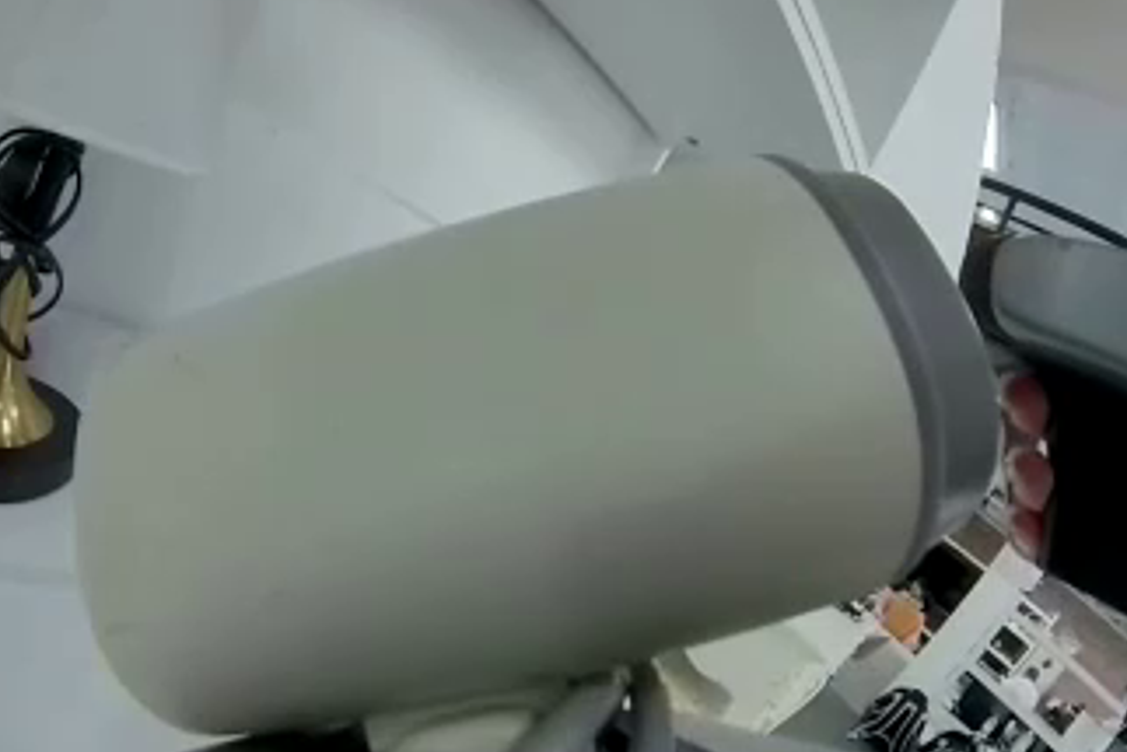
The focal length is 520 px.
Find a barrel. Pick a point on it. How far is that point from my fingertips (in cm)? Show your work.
Where the fingertips would meet: pixel (526, 697), depth ≈ 11.0 cm
Barrel: pixel (519, 449), depth ≈ 6.9 cm
Forward = object depth - fingertip depth = 6.9 - 11.0 = -4.1 cm
Right of the fingertips ≈ -0.4 cm
Down from the fingertips ≈ -5.4 cm
Straight-line distance = √(forward² + right² + down²) = √((-4.1)² + (-0.4)² + (-5.4)²) = 6.8 cm
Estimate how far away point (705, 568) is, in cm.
7.3
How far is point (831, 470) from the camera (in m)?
0.068
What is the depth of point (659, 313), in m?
0.069
